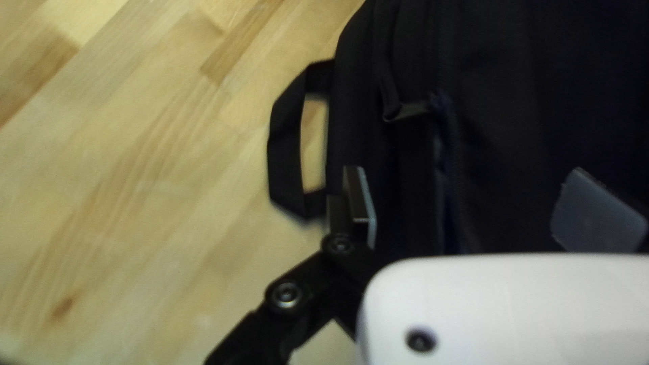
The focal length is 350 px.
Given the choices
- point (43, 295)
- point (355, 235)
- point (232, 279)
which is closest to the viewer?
point (355, 235)

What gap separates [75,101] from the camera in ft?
0.696

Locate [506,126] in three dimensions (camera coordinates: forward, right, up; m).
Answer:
(0.223, 0.119, 0.032)

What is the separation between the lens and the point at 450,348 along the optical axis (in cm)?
6.6

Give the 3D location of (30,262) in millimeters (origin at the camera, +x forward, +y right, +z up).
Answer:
(206, -167, -50)

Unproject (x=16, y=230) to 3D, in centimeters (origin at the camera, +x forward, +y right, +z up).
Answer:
(20.3, -17.2, -3.1)

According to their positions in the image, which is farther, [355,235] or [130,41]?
[130,41]

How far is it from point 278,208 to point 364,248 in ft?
0.542

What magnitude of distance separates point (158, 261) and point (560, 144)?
0.272m

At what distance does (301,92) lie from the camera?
0.276 m

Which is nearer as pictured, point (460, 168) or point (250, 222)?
point (460, 168)

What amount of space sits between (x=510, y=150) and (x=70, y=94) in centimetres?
27.0

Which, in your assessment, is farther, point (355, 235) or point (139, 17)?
point (139, 17)

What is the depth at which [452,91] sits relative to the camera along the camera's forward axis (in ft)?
0.736

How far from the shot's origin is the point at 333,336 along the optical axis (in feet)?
0.970

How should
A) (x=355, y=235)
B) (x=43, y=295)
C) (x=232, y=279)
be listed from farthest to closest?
(x=232, y=279) > (x=43, y=295) > (x=355, y=235)

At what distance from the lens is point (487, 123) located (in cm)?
22.3

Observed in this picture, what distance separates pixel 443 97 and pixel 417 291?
172 millimetres

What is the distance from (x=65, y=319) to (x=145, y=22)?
0.191 metres

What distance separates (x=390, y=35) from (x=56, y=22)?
21.2cm

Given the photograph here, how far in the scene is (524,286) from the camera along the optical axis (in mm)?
79

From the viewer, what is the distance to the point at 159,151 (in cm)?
23.3

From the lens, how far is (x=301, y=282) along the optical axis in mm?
105
